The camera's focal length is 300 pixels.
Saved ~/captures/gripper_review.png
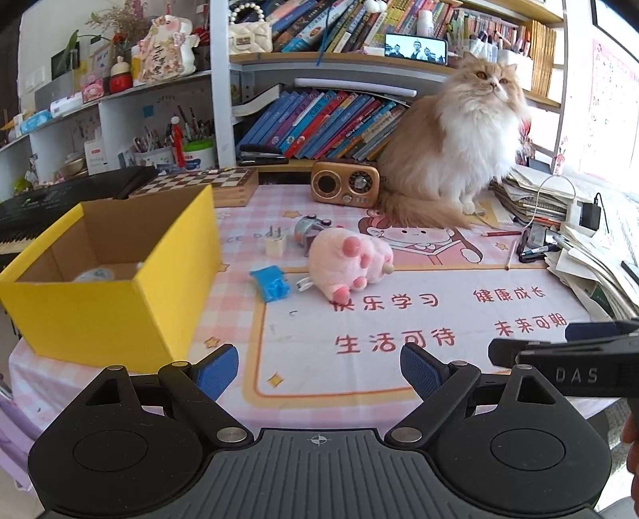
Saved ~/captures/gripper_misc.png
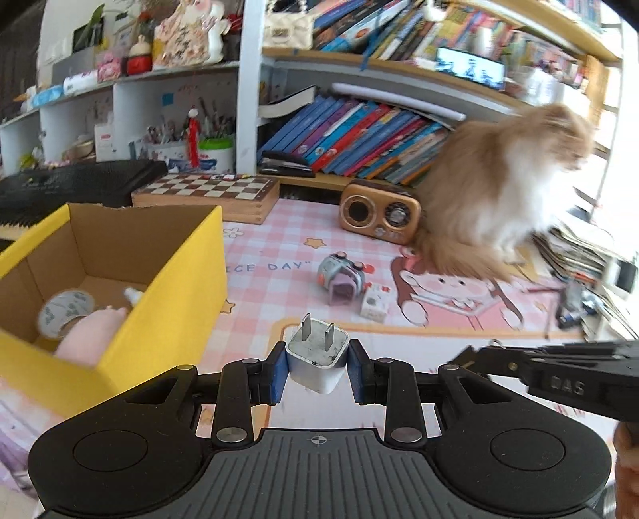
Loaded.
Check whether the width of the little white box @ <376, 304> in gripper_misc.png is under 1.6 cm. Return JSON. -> {"estimate": false}
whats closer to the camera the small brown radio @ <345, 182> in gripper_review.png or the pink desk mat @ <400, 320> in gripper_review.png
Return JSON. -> {"estimate": "pink desk mat"}
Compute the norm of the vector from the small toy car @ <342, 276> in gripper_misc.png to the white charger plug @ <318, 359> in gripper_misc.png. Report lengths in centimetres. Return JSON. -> {"estimate_cm": 23.2}
